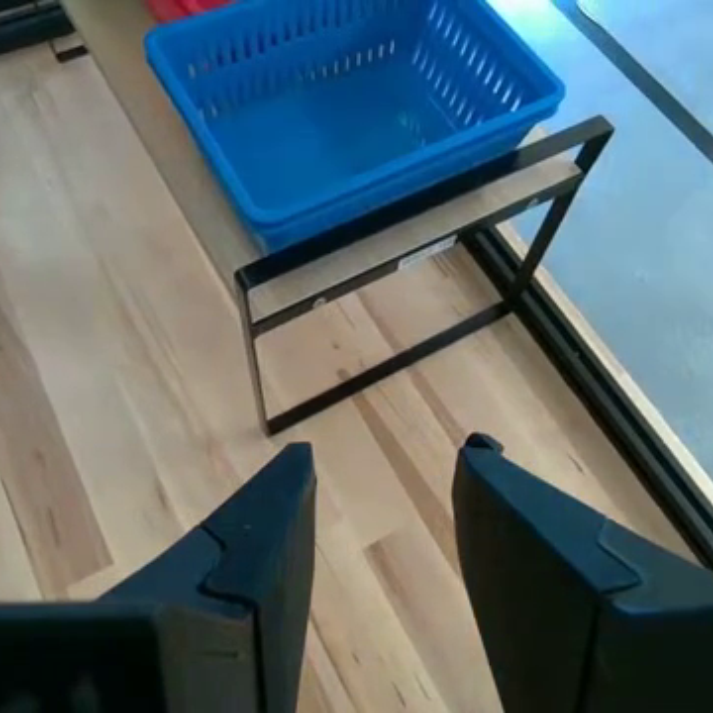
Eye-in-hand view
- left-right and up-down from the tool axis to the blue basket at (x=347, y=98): left: 0.3 cm, then up: 6.6 cm
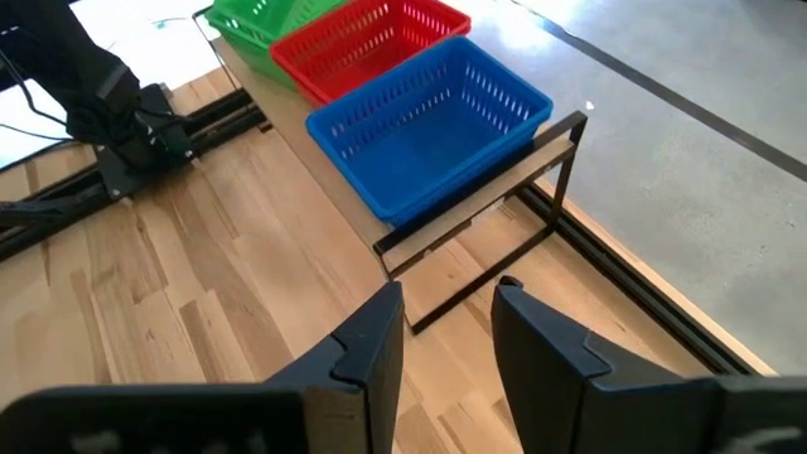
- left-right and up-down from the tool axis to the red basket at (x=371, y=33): left: 6.3 cm, then up: 10.2 cm
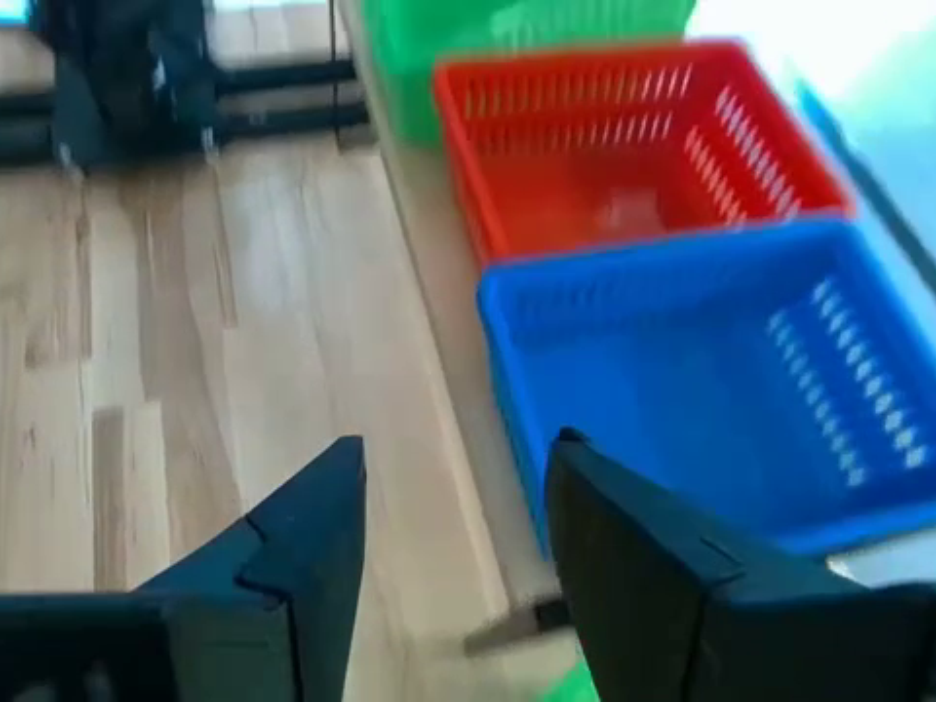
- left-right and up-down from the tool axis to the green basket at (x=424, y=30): left: 0.1 cm, then up: 9.9 cm
